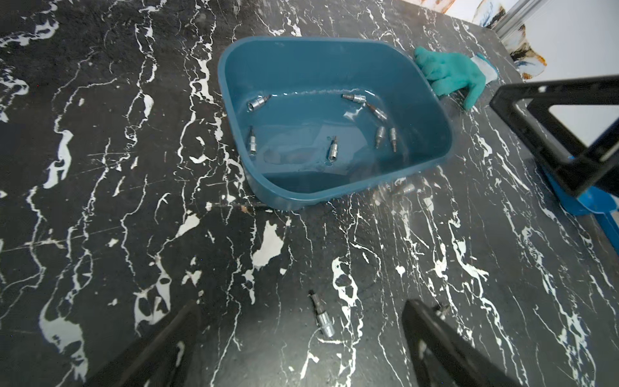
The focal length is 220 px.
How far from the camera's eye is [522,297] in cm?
27.6

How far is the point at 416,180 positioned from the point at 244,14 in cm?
33.3

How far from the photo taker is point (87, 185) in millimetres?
183

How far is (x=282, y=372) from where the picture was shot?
17.5 cm

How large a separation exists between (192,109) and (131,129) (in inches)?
2.36

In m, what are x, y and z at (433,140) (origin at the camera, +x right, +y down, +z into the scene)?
(0.162, -0.057, 0.268)

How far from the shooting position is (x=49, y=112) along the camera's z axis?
195mm

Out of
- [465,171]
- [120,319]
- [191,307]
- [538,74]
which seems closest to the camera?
[191,307]

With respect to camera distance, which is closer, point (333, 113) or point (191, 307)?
point (191, 307)

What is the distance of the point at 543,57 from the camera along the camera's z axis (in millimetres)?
543

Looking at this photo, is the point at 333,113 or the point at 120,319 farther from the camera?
the point at 333,113

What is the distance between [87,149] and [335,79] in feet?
0.906

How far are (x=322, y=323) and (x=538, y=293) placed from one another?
0.309 meters

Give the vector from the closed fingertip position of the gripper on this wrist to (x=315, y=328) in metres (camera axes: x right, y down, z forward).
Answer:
(0.011, 0.066, 0.098)

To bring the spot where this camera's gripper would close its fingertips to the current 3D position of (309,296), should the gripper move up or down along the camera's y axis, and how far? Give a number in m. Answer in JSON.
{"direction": "down", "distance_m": 0.044}

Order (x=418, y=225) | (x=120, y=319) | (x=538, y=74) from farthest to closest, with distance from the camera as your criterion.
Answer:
1. (x=538, y=74)
2. (x=418, y=225)
3. (x=120, y=319)

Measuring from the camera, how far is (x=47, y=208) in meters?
0.169

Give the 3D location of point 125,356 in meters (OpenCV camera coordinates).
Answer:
(-0.051, 0.045, 0.062)

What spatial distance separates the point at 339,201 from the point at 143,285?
0.193 m

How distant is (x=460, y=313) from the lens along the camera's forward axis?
24.1cm

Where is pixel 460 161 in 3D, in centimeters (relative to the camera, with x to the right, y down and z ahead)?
(24.6, -4.0, 33.7)

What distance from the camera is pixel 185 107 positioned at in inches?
9.26

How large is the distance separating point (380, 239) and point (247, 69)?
0.744 ft

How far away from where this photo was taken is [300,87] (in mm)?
281

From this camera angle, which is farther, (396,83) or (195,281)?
(396,83)

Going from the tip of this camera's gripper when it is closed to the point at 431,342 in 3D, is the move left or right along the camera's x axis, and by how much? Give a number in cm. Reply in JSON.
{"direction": "right", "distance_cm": 4.5}

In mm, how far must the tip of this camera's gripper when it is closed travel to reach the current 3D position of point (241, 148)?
113
